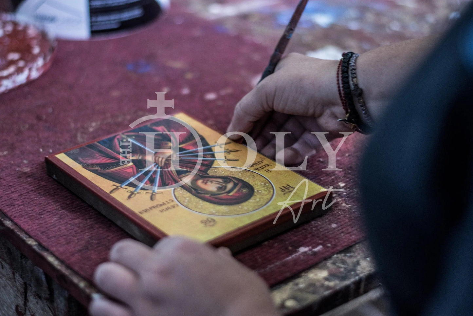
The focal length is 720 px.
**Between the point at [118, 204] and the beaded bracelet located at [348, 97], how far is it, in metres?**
0.204 meters

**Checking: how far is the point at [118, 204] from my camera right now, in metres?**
0.526 meters

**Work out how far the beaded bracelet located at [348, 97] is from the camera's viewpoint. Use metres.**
0.583 meters

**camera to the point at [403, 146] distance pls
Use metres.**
0.409 meters

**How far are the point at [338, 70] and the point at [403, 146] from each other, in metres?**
0.187 meters

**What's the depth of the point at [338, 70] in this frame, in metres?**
0.584 meters

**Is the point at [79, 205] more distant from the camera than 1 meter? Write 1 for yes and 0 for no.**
0

